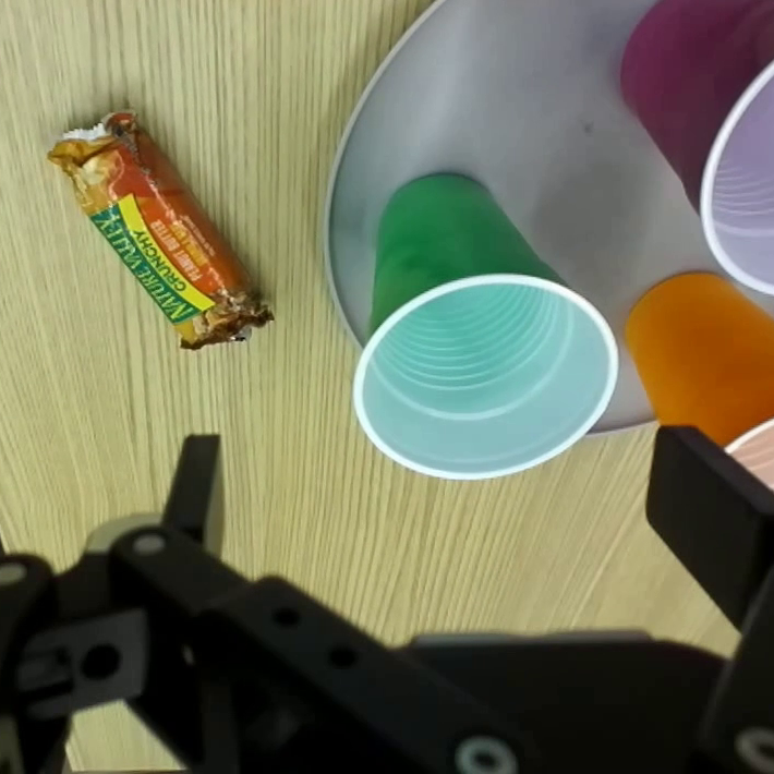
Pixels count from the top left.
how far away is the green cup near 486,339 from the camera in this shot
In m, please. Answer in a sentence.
The green cup near 486,339 has a depth from the camera of 0.340 metres.

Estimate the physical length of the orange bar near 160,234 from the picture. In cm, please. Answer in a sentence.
The real-world length of the orange bar near 160,234 comes to approximately 11.5 centimetres.

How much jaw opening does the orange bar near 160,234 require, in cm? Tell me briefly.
For the orange bar near 160,234, the width is 4.2 centimetres.

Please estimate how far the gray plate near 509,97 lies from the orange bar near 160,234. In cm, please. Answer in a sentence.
In the real scene, the gray plate near 509,97 and the orange bar near 160,234 are separated by 15.9 centimetres, point to point.

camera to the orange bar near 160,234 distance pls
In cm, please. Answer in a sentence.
The camera is separated from the orange bar near 160,234 by 34.7 centimetres.

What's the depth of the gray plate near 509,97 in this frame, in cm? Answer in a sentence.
The z-distance from the camera to the gray plate near 509,97 is 33.8 centimetres.

